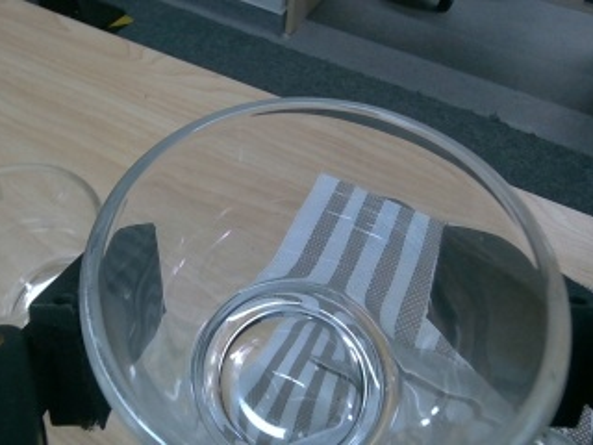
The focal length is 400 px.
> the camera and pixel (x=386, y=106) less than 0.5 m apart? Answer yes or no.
no
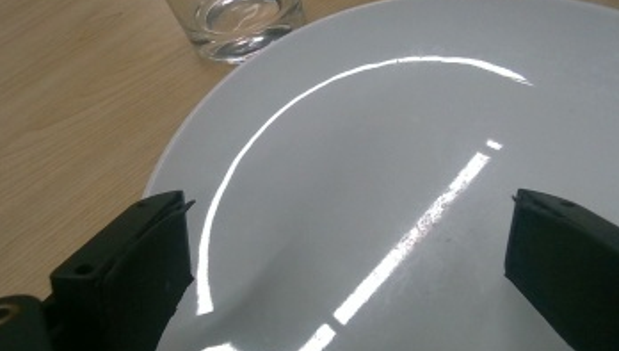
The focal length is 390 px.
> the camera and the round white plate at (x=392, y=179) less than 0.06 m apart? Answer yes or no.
no
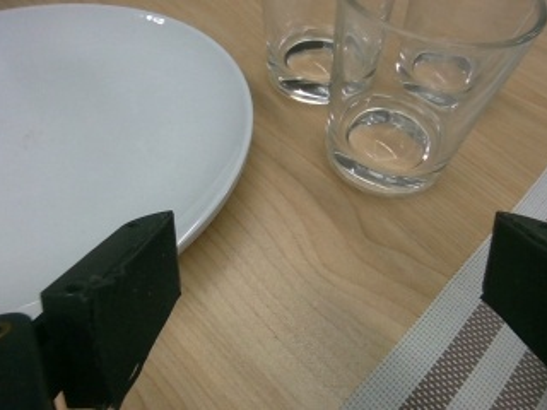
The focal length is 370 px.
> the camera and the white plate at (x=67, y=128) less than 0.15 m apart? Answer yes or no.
no
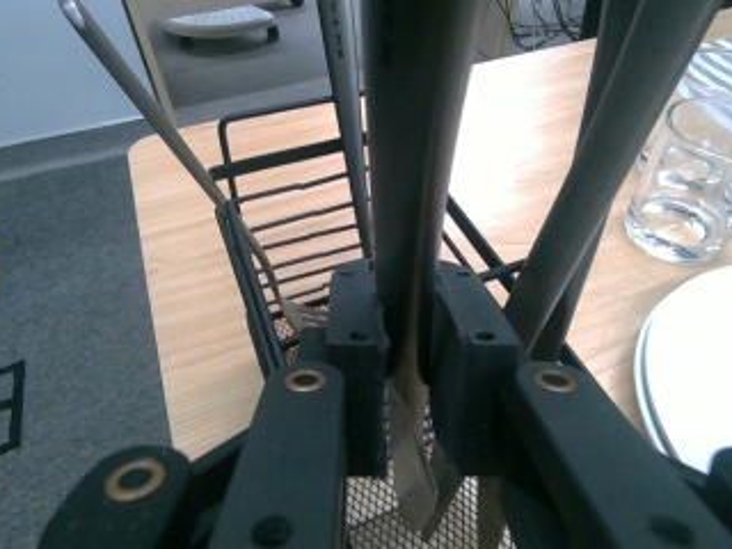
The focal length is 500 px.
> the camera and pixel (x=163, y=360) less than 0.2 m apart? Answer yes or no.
no
